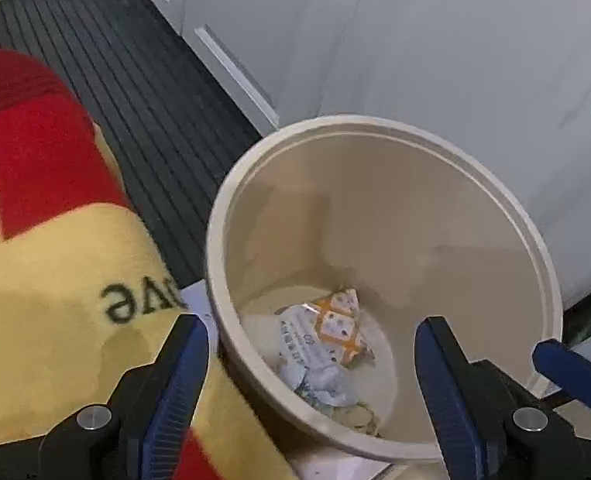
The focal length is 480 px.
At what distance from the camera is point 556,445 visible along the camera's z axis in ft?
0.22

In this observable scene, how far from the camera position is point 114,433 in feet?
0.25

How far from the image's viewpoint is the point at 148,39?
1026 mm

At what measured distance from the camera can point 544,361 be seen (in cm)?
20.7

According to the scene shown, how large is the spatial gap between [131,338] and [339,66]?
547mm

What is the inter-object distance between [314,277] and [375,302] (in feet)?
0.25

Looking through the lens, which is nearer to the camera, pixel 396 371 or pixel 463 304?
pixel 463 304

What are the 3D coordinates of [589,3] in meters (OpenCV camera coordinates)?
(0.260, -0.206, 0.324)

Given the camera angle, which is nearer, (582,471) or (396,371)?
(582,471)

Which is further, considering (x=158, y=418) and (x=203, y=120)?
(x=203, y=120)

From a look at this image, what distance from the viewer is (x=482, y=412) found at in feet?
0.26

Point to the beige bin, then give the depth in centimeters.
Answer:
[383,173], 41.1 centimeters

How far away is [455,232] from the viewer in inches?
16.48

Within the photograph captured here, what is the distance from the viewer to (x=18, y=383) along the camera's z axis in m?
0.15

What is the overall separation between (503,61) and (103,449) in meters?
0.48

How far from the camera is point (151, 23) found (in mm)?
1057

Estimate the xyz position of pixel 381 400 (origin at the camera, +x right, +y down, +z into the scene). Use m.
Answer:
(0.096, 0.183, 0.513)

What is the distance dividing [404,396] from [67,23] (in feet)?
3.65
